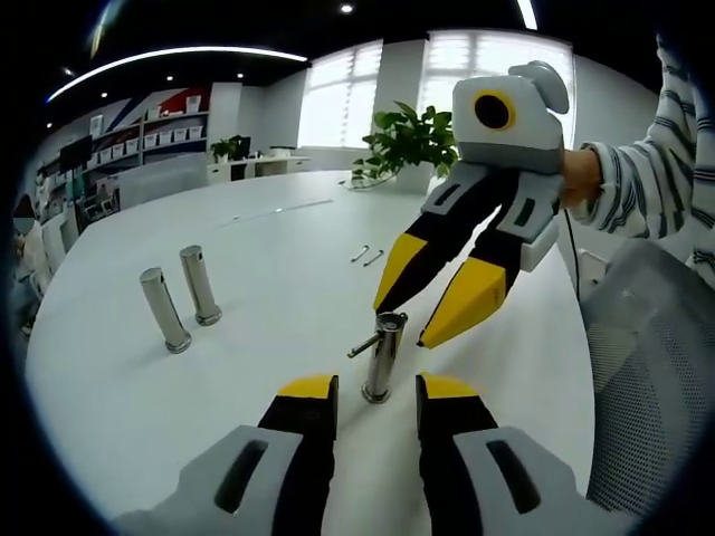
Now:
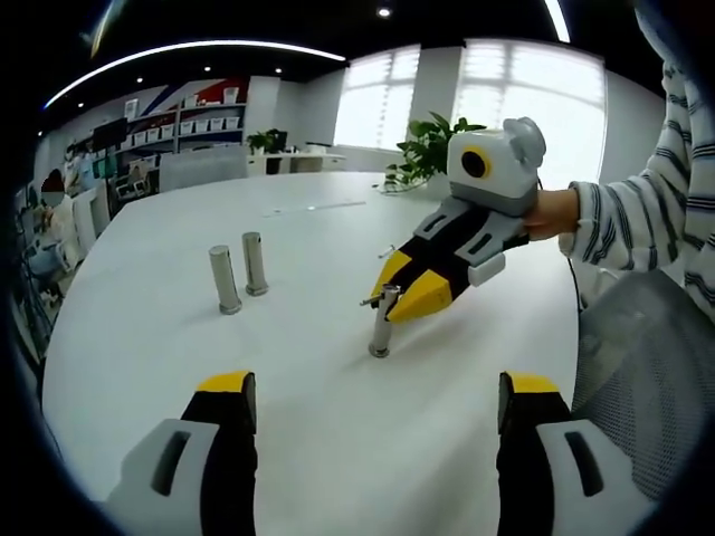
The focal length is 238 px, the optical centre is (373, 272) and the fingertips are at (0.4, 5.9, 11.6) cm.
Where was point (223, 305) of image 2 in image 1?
[169, 341]
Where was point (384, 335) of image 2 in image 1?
[374, 373]
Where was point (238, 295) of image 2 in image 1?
[184, 327]
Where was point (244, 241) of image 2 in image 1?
[182, 260]
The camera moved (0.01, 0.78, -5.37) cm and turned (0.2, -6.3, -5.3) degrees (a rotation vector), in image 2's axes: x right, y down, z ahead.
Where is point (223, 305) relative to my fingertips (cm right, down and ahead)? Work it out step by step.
In image 1: (169, 341)
Lens distortion: too large to triangulate
Depth by eye ≈ 19.5 cm
Right of the camera ≈ -14.5 cm
Down from the camera ≈ 3.2 cm
Offset = (right, down, depth) - fingertips = (-14.5, 3.2, 19.5) - (0.4, 5.9, 11.6) = (-14.9, -2.7, 7.9) cm
Between the fingers? no
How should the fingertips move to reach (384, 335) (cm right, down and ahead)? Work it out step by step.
In image 1: (374, 373)
Lens distortion: too large to triangulate
Depth by eye ≈ 17.9 cm
Right of the camera ≈ 0.9 cm
Down from the camera ≈ 4.9 cm
Offset = (right, down, depth) - fingertips = (0.9, 4.9, 17.9) - (0.4, 5.9, 11.6) = (0.5, -1.0, 6.3) cm
Between the fingers? no
